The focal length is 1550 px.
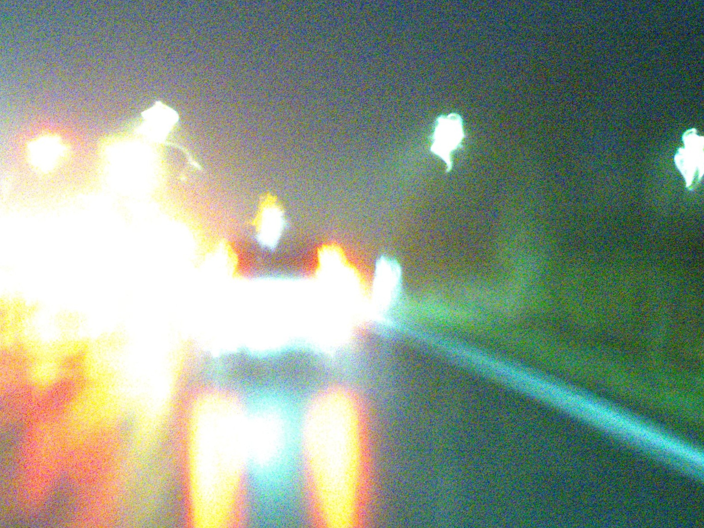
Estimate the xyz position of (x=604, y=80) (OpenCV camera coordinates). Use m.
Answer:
(5.13, -3.70, 31.33)

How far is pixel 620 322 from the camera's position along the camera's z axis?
2515 cm

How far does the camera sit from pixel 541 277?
31015 mm

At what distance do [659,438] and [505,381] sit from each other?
188 inches

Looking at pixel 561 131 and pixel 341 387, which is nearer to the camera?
pixel 341 387

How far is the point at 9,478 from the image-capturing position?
378 inches

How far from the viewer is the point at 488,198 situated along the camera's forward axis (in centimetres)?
4065

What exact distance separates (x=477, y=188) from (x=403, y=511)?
32.5 m

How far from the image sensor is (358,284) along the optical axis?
51.9ft

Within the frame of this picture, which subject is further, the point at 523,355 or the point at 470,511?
the point at 523,355

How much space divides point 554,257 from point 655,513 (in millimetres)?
22568

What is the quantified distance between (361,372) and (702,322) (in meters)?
7.60

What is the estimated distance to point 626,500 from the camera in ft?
29.6

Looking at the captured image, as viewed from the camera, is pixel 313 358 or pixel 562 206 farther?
pixel 562 206

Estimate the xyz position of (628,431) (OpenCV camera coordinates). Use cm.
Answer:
(219, 132, 1223)

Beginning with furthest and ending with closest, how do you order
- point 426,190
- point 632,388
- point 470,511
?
point 426,190 > point 632,388 > point 470,511

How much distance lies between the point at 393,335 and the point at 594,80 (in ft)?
55.1

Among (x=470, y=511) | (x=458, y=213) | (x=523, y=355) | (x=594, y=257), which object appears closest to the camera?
(x=470, y=511)

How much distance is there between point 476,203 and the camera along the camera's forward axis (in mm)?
40409

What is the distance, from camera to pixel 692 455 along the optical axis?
35.0 ft

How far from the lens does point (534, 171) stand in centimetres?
3106

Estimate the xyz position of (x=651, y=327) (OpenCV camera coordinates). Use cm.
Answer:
(476, 100, 2447)

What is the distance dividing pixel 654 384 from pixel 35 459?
7584 millimetres
